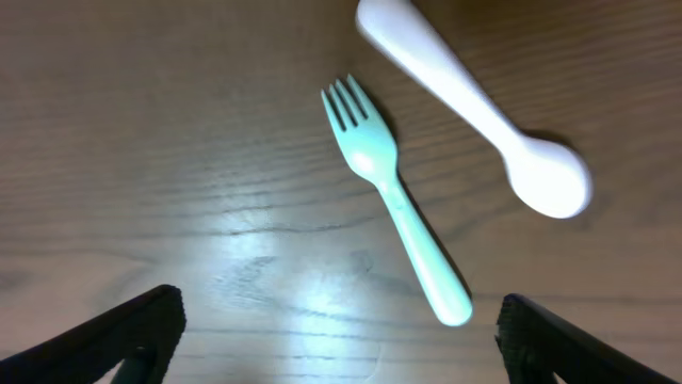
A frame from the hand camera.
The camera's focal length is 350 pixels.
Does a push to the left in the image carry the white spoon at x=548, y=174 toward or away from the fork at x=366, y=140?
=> toward
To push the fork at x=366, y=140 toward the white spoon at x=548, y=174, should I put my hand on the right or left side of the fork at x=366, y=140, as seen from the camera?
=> left
